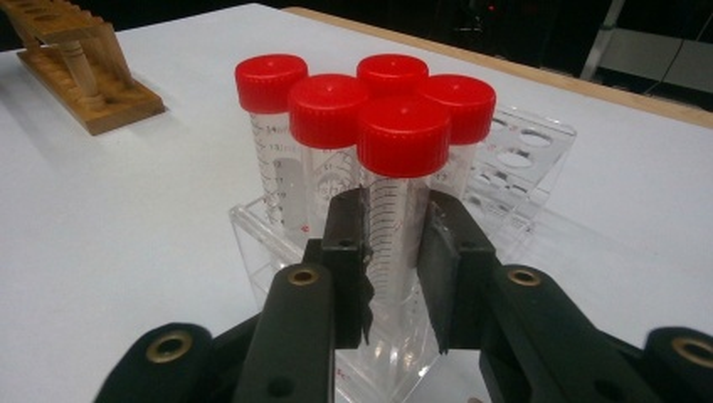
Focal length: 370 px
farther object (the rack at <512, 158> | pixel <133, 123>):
pixel <133, 123>
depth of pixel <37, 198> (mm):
254
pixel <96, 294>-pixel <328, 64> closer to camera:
pixel <96, 294>
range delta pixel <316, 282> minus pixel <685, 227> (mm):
-167
